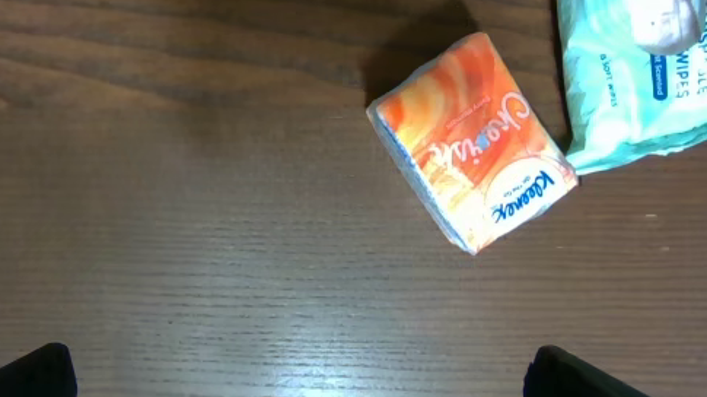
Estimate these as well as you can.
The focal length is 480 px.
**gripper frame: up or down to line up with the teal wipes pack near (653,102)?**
You'd move up.

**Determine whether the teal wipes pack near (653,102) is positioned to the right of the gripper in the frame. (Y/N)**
Y

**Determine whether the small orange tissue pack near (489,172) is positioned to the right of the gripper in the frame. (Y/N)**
Y

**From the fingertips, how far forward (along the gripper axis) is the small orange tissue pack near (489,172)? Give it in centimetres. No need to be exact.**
About 10 centimetres along the axis.

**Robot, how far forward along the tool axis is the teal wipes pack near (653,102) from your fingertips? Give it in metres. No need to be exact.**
Approx. 0.11 metres.

